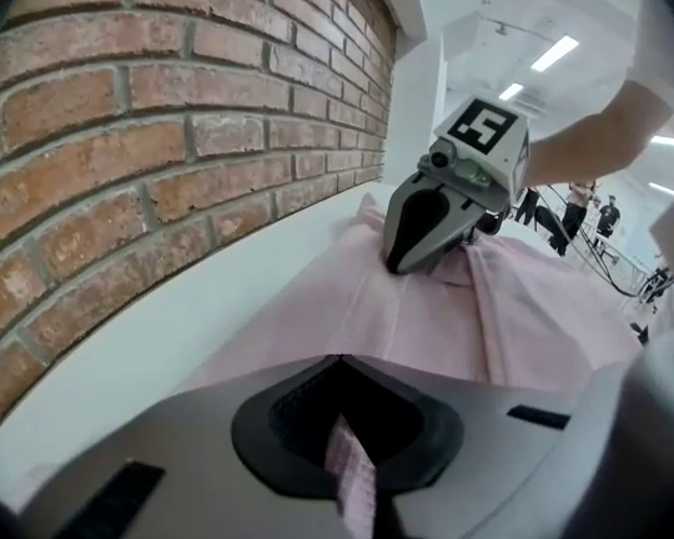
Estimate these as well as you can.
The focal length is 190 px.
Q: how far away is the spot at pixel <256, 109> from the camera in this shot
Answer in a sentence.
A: The camera is separated from the spot at pixel <256, 109> by 19.8 cm.
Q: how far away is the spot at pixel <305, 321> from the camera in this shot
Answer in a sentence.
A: The camera is separated from the spot at pixel <305, 321> by 13.4 cm.
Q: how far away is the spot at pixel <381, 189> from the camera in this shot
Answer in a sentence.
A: The camera is separated from the spot at pixel <381, 189> by 55.1 cm.
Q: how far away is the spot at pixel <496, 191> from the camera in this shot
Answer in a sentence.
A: The camera is separated from the spot at pixel <496, 191> by 12.8 cm.
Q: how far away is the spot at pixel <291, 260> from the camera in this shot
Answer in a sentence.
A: The camera is separated from the spot at pixel <291, 260> by 19.8 cm.
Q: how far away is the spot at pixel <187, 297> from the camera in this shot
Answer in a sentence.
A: The camera is separated from the spot at pixel <187, 297> by 14.2 cm.
